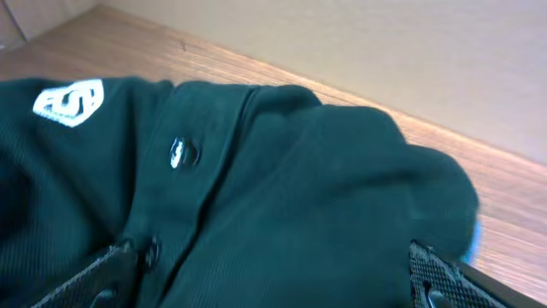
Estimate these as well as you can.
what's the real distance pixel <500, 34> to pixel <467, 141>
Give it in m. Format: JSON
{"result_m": 0.126}
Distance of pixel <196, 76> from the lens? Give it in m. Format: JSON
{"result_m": 0.321}
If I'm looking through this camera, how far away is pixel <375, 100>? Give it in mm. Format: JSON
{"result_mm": 339}
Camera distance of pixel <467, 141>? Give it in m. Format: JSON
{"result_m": 0.326}
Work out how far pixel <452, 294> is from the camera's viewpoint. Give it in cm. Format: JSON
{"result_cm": 7.2}
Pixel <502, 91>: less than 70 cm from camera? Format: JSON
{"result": true}
